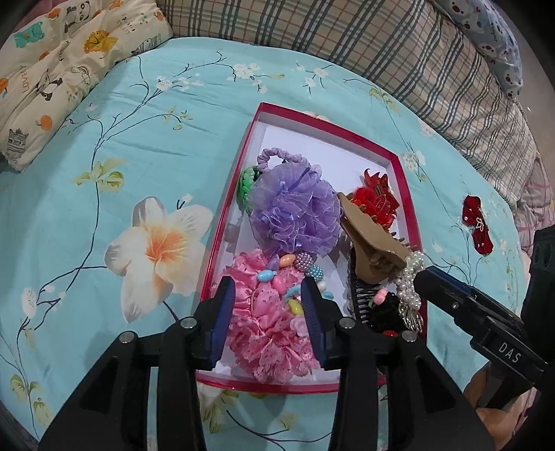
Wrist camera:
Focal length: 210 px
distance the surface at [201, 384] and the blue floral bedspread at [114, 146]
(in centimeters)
Measured point to point, the surface at [201, 384] and the blue floral bedspread at [114, 146] are 25.7 cm apart.

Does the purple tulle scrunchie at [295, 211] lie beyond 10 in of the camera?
No

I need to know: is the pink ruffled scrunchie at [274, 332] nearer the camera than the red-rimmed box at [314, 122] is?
Yes

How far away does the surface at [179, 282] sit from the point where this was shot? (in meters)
From the viewpoint of this photo, the surface at [179, 282] is 0.149 m away.

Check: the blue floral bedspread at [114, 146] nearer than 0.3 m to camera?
Yes

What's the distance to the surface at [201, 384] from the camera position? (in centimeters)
The distance from the camera to the surface at [201, 384] is 11.8 cm.

